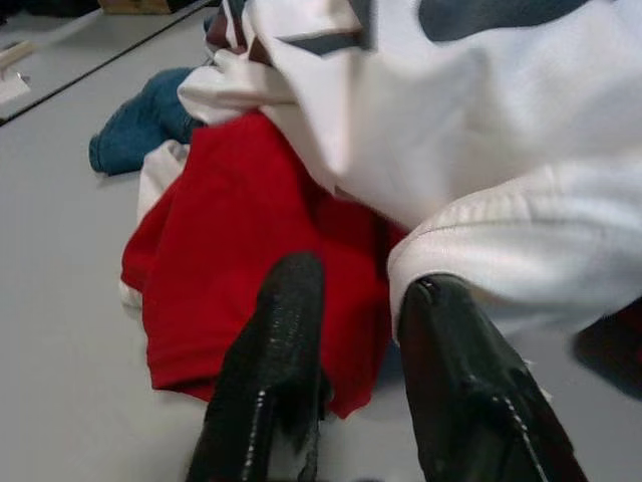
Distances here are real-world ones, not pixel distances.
Q1. How far do you reckon the spot at (x=622, y=48) is from the spot at (x=278, y=291)? Round it.
A1. 10 centimeters

Q2. At which pixel can you see a white hem, and how far away, in centimeters? Not visible? Then just say "N/A".
A2. (x=502, y=250), 9 centimeters

